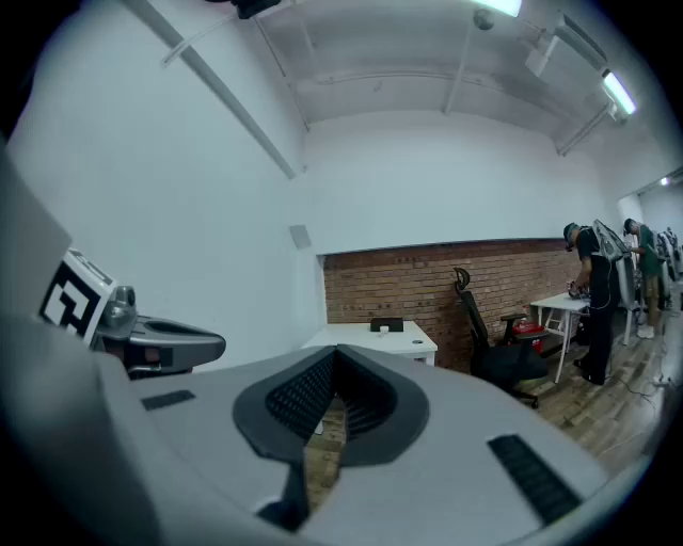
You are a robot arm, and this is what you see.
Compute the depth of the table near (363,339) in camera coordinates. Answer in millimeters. About 1025 millimeters
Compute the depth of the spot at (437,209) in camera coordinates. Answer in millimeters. About 1239 millimeters
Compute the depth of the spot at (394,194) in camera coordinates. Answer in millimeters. About 1322 millimeters
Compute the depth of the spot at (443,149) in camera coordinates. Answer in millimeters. About 1254 millimeters
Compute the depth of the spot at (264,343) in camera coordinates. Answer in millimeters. About 858 millimeters
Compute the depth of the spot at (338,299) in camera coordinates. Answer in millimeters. About 1503 millimeters
